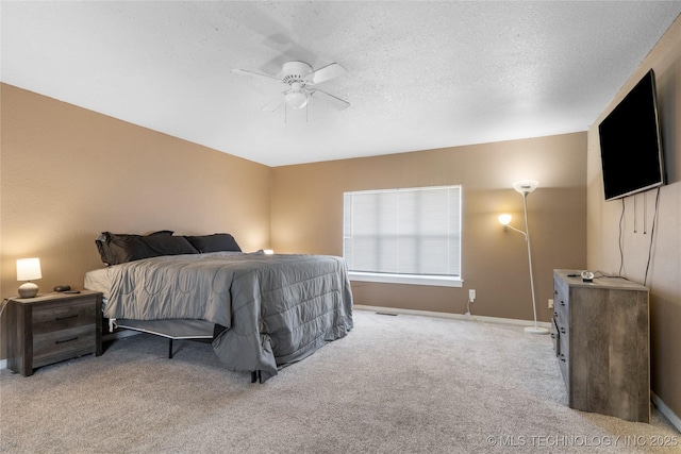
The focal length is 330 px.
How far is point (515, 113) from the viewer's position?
3.30 metres

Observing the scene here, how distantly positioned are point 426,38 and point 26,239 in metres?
3.58

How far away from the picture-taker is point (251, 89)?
2805 millimetres

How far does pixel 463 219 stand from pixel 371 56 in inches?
111

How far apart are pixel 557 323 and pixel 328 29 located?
285 cm

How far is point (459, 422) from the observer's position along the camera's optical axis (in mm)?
1927

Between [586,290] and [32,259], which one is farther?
[32,259]

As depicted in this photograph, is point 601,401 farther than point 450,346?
No

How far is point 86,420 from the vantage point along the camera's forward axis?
1.94 metres

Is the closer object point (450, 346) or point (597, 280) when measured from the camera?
point (597, 280)

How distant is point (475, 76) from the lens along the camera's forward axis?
2.55 metres

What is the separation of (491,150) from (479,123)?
82cm

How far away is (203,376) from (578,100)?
3984mm

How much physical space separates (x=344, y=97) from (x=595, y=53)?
6.04 ft

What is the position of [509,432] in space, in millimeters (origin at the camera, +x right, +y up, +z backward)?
(937, -1141, -1832)

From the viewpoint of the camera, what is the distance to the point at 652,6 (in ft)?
5.89

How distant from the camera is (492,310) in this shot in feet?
13.9

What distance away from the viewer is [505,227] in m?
4.20

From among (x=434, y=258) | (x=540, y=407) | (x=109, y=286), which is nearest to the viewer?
(x=540, y=407)

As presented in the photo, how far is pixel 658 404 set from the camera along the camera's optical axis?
6.78ft

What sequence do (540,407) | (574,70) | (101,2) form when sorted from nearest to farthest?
(101,2) → (540,407) → (574,70)

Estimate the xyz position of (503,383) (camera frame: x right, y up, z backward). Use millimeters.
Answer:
(1211, -1160, -2445)

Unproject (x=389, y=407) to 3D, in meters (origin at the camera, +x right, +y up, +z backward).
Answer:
(0.31, -1.15, -2.10)
